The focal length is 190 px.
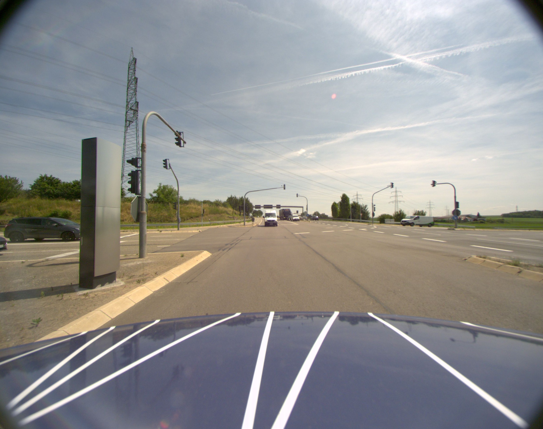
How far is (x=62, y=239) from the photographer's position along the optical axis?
1305cm

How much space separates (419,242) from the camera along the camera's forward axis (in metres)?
11.6

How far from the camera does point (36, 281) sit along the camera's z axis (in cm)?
477

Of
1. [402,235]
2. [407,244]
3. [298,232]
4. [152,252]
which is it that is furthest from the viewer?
[298,232]

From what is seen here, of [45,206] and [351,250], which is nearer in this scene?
[351,250]

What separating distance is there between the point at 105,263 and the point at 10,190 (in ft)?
130

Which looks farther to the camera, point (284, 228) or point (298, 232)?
point (284, 228)

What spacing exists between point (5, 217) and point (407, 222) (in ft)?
200

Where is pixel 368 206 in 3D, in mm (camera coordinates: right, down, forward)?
(27553, -2778, 54568)

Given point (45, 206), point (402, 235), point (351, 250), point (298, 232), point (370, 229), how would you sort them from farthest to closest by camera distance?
point (45, 206) → point (370, 229) → point (298, 232) → point (402, 235) → point (351, 250)

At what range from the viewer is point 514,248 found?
959 centimetres

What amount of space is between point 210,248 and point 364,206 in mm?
54390

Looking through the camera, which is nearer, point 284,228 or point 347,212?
point 284,228

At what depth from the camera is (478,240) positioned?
1273 centimetres

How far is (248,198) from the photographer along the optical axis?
6612 centimetres

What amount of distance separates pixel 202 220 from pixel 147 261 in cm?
3316

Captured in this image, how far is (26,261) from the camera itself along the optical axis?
7702 mm

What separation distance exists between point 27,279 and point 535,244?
22768mm

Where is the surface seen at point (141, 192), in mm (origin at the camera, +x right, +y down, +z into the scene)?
(-4578, -837, 6641)

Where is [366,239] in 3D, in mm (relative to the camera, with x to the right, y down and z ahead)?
(6296, 1502, 12750)

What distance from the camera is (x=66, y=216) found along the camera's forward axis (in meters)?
29.1

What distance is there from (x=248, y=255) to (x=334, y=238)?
7.39m

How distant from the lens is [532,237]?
1506 centimetres
